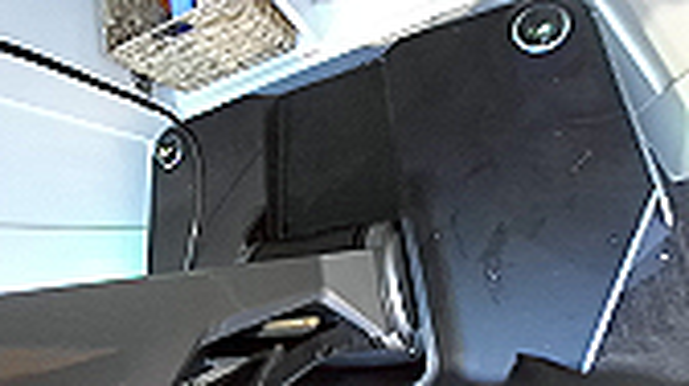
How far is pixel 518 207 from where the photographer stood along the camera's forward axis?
1.211 feet

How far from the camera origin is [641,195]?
32.9 cm

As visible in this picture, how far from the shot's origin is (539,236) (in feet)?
1.168

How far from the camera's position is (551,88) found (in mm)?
381

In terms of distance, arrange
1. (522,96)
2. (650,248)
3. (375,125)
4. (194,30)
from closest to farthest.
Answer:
(650,248)
(522,96)
(375,125)
(194,30)

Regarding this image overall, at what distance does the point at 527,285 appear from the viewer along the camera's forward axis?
0.351m

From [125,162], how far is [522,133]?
0.686m

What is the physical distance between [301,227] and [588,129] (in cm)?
34.8

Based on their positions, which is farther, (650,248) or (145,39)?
(145,39)

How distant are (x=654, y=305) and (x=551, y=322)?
335mm

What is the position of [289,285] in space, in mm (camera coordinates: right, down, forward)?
(-27, 52, 210)

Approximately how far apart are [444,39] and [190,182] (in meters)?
0.420

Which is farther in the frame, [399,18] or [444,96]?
[399,18]

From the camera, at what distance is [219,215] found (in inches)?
20.71

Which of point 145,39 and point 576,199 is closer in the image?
point 576,199

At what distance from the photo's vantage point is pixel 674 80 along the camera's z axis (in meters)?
0.400

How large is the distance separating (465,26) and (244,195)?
365 mm

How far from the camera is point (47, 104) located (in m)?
0.591

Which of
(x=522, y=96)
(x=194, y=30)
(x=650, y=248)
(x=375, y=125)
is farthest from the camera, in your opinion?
(x=194, y=30)

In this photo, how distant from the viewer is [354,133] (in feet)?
1.657

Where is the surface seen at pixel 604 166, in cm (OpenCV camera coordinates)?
(26.3, -2.9, 34.6)

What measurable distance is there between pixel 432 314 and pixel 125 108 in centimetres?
69.3

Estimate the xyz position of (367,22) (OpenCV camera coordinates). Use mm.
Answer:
(63, -341, 702)
